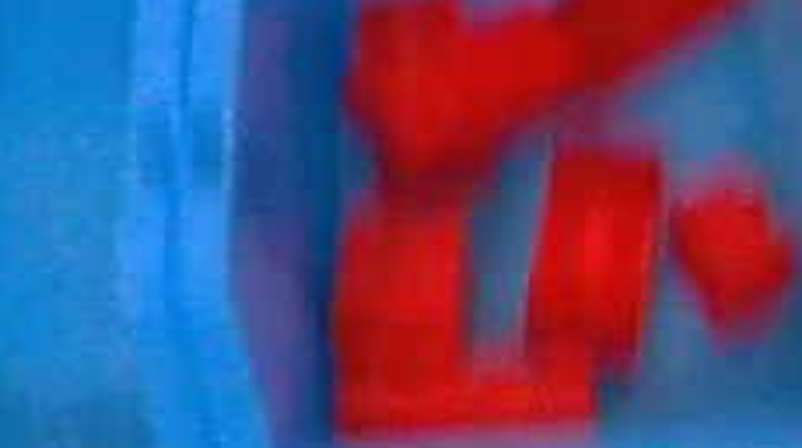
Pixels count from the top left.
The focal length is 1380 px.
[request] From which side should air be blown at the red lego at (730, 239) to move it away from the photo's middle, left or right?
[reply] Left
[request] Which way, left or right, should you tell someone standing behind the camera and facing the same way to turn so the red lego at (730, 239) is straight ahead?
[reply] Right
